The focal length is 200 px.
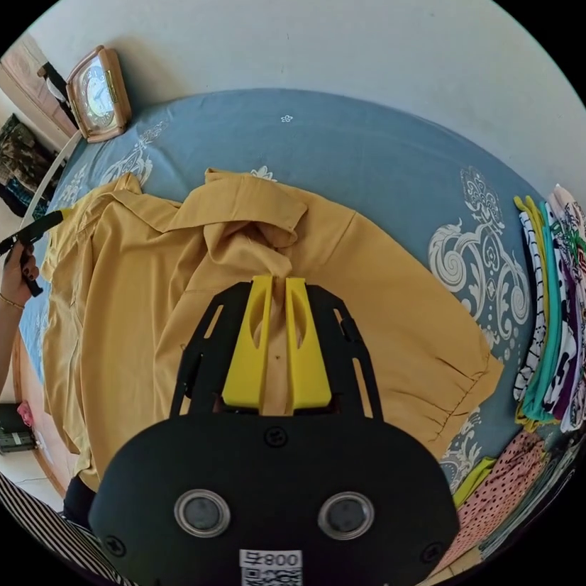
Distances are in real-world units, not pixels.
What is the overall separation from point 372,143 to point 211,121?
35.2cm

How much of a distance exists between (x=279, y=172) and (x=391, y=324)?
0.884 ft

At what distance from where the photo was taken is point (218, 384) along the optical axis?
0.062 metres

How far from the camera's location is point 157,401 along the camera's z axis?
0.227 m

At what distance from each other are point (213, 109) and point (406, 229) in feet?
1.661

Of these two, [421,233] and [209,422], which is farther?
[421,233]

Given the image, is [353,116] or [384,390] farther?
[353,116]

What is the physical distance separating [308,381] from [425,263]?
25.3cm

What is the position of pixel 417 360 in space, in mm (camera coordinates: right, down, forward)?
(150, 82, 206)

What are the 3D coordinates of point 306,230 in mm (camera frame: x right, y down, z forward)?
(17, -75, 236)

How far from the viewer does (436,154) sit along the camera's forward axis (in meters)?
0.262

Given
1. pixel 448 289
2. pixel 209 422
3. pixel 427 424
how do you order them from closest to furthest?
1. pixel 209 422
2. pixel 427 424
3. pixel 448 289

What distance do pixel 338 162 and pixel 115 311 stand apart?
45.4 centimetres

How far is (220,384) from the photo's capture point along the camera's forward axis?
0.204ft

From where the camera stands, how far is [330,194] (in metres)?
0.263

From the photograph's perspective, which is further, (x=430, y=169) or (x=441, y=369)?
(x=430, y=169)

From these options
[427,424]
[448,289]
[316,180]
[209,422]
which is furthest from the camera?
[316,180]

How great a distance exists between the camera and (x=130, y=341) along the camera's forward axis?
24.9cm

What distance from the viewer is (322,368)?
0.234 ft

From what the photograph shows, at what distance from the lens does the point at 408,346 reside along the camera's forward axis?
0.212m

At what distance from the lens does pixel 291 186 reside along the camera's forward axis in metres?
0.246

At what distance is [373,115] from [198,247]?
1.381 feet

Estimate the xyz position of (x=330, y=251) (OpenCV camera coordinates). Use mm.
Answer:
(45, -48, 228)
